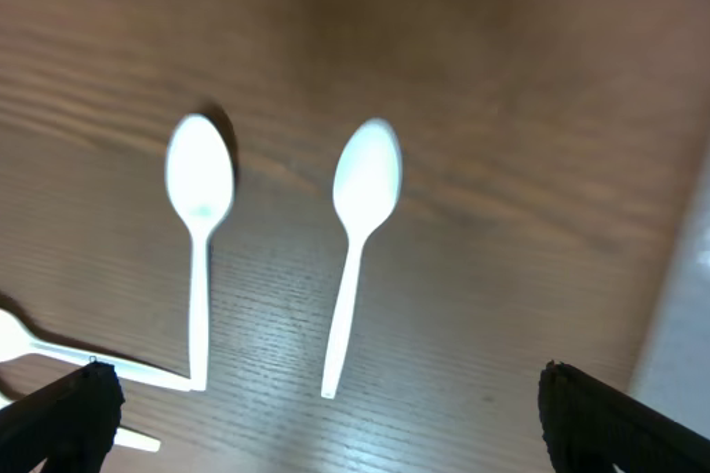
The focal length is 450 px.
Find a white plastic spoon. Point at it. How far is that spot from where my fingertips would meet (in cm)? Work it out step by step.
Where the fingertips would meet: at (320, 388), depth ≈ 9.5 cm
White plastic spoon: at (200, 181), depth ≈ 25.5 cm
Ahead = object depth − fingertip depth = 25.5 − 9.5 = 16.0 cm
Right of the fingertips ≈ -7.0 cm
Down from the fingertips ≈ -6.1 cm
Straight-line distance = √(ahead² + right² + down²) = √(16.0² + (-7.0)² + (-6.1)²) = 18.5 cm
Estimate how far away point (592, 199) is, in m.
0.255
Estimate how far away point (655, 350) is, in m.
0.262
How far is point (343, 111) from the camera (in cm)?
25.3
